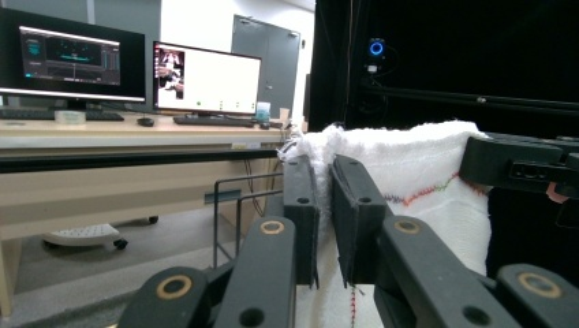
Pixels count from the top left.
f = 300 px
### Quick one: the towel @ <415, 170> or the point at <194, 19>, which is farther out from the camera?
point at <194, 19>

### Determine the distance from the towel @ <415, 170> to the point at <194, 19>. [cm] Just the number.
462.7

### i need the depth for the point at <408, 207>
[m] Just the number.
0.146

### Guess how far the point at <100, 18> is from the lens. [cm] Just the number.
155.9

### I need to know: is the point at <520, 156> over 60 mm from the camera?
Yes

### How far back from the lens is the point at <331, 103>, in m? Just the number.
1.520

